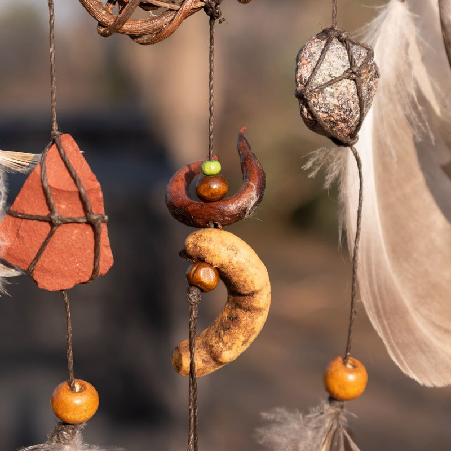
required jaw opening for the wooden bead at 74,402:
1.1 centimetres.
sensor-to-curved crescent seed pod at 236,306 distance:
19.9 centimetres.
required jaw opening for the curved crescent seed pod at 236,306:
2.3 centimetres.
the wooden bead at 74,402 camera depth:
19.5 centimetres.
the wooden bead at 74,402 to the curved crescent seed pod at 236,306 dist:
4.4 centimetres.
